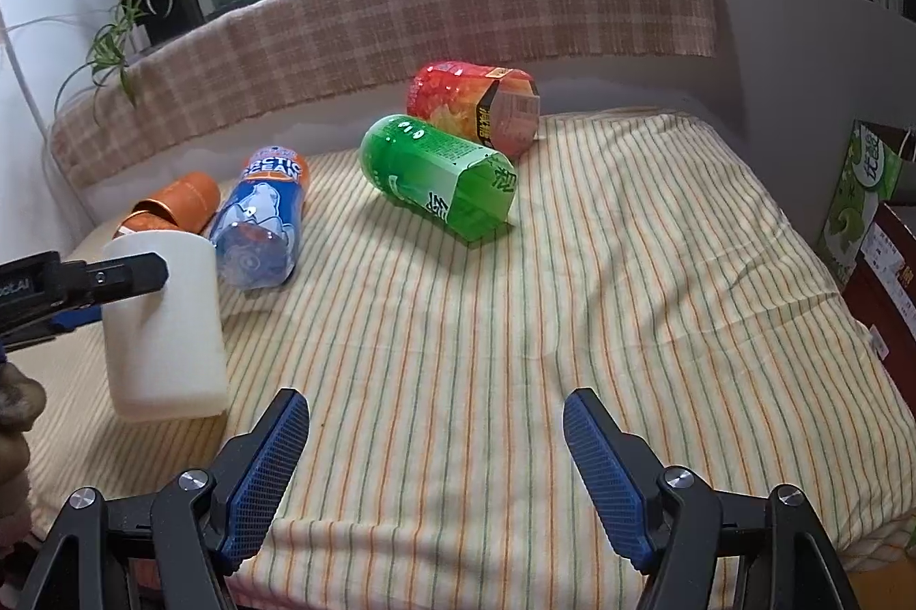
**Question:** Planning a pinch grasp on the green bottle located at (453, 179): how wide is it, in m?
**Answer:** 0.055 m

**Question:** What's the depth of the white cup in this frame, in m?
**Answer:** 0.174 m

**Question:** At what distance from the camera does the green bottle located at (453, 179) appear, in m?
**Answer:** 0.248 m

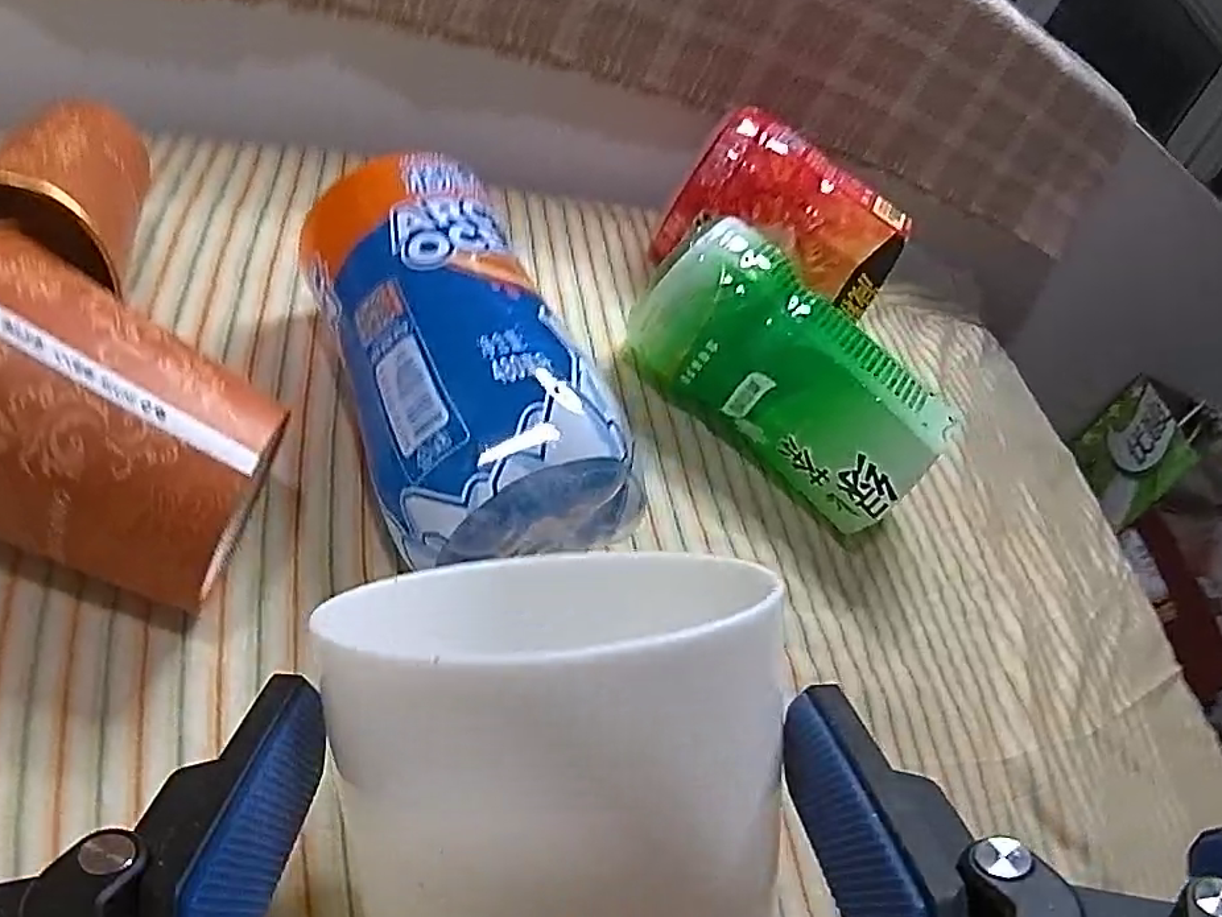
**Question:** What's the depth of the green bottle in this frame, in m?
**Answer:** 0.272 m

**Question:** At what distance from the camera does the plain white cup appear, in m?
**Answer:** 0.091 m

